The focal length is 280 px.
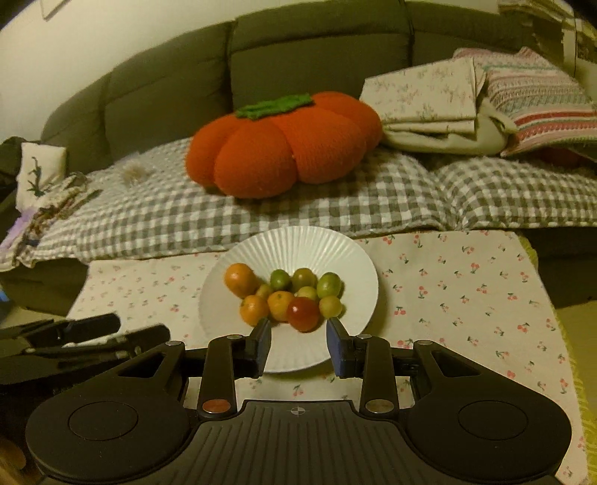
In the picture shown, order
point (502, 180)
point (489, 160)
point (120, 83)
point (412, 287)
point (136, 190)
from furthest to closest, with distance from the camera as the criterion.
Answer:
point (120, 83) > point (136, 190) > point (489, 160) > point (502, 180) > point (412, 287)

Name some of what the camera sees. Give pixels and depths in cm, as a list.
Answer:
- red tomato (303,314): 28.9 cm
- white ribbed plate (335,250): 35.9 cm

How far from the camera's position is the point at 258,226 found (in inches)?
16.89

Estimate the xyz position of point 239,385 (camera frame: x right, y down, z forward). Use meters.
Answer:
(-0.066, 0.140, 0.279)

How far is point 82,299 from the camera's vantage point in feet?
1.401

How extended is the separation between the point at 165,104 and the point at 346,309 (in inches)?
37.16

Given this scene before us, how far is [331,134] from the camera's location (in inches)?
14.83

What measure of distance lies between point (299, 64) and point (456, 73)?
0.473 m

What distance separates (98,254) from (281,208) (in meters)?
0.413

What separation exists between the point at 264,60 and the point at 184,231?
2.128 ft

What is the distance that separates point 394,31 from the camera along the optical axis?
595mm

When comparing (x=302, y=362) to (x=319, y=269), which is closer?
(x=302, y=362)

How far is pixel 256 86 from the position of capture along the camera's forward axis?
76.4 cm

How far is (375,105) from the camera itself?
0.561 meters

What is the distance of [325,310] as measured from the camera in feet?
0.964

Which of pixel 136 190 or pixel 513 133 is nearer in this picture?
pixel 513 133

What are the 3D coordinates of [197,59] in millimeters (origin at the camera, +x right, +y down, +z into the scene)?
(-351, -690, 739)

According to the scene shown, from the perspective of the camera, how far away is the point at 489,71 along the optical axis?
39.7 centimetres
